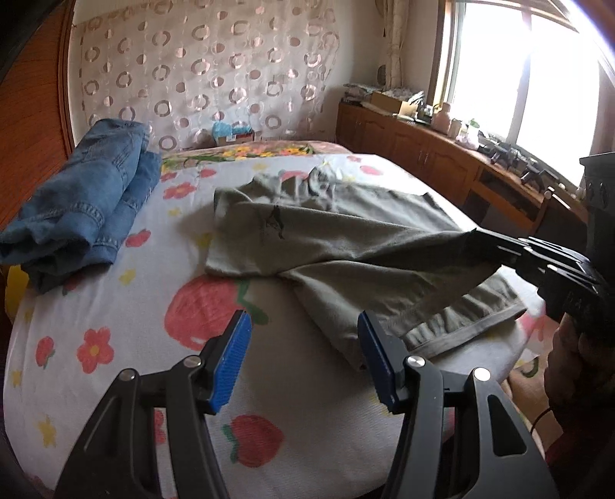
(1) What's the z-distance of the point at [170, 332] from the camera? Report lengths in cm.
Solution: The point at [170, 332] sits about 14.9 cm away.
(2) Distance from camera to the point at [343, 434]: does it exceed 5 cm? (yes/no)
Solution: yes
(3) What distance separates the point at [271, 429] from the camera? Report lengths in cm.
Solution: Close to 10.9 cm.
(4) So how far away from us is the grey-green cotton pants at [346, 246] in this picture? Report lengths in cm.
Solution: Its depth is about 20.6 cm.
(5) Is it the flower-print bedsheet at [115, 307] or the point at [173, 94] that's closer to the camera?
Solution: The nearer one is the flower-print bedsheet at [115, 307].
